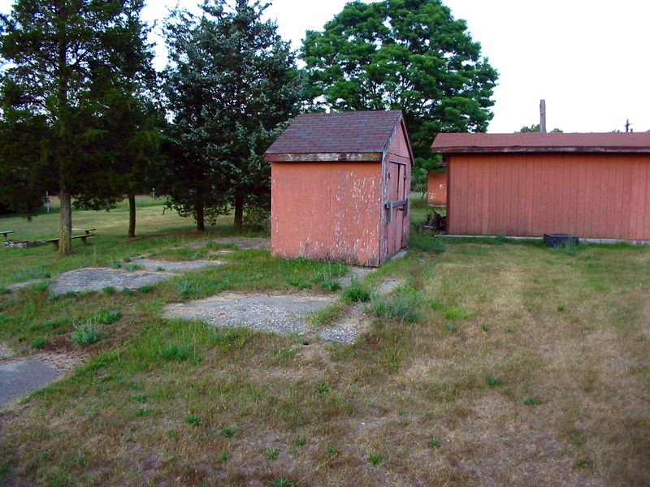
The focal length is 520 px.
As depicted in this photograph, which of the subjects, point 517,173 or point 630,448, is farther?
point 517,173

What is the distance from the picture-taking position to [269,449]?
3.25 metres

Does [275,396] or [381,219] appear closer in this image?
[275,396]

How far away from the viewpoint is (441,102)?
82.0 feet

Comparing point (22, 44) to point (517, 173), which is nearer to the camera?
point (22, 44)

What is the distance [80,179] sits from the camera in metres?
12.0

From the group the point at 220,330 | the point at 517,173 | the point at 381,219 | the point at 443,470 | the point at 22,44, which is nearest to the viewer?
the point at 443,470

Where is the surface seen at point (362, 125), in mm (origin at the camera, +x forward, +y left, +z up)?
(10008, -726, 2273)

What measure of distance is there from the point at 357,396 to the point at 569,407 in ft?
5.04

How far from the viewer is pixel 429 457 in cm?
316

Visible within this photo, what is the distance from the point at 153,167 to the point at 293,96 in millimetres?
4652

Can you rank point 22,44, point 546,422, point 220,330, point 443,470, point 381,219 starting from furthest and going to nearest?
point 22,44 > point 381,219 > point 220,330 > point 546,422 > point 443,470

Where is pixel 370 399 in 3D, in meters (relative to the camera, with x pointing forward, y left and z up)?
(3.95, -0.34, -1.19)

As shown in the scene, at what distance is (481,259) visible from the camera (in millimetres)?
10305

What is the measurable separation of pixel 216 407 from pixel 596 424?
8.66 feet

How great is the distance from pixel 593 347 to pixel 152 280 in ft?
20.3

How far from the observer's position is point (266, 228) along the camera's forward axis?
54.3ft

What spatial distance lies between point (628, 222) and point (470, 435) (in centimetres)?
1180

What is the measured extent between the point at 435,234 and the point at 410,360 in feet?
33.2

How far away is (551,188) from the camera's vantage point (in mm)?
13359

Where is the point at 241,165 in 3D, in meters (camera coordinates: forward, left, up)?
(14.61, 2.34, 2.20)

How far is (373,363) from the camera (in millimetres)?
4633

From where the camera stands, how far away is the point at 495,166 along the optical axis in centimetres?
1364
